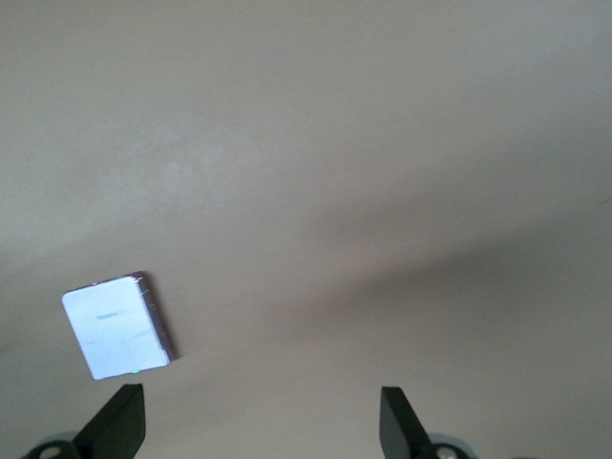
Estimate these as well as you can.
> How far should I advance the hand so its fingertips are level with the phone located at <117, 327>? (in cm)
17.9 cm
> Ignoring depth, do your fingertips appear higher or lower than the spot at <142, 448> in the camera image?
Higher
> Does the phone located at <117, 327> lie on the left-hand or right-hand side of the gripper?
Left
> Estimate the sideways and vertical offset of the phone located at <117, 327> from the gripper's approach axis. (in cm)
Left 13.8 cm, down 2.7 cm
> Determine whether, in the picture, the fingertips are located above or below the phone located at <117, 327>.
Below
